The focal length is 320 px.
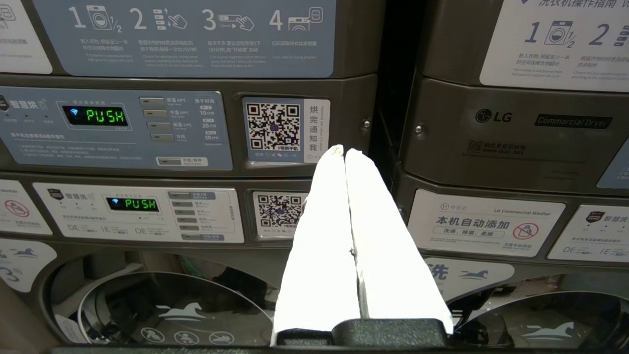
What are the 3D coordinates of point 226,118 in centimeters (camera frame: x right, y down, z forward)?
(-10.2, -7.2, 37.3)

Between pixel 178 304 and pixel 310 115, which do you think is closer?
pixel 310 115

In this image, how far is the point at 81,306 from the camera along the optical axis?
651 mm

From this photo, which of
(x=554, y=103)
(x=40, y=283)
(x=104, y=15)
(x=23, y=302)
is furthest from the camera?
(x=23, y=302)

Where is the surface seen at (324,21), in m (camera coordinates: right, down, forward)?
(0.010, -0.156, 0.315)

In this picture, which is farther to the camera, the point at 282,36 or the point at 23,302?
the point at 23,302

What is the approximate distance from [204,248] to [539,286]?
21.81 inches

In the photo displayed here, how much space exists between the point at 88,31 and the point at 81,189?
22.8 centimetres

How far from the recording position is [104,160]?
1.341ft

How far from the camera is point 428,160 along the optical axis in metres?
0.411

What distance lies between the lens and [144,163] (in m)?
0.409

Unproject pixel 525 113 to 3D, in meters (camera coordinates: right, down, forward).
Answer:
(0.233, -0.074, 0.353)

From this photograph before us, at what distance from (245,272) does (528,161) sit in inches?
17.60

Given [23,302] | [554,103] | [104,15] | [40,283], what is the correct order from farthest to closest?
1. [23,302]
2. [40,283]
3. [554,103]
4. [104,15]

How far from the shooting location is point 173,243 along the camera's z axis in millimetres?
497

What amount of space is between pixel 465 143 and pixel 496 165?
53 mm

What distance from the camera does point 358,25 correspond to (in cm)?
32.5

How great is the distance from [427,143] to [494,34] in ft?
0.448

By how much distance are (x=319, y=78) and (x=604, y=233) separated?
0.449 metres

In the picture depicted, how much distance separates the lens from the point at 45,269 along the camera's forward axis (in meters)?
0.578

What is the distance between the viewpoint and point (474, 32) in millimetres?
315

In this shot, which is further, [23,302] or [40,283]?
[23,302]

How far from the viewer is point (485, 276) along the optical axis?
0.514 meters
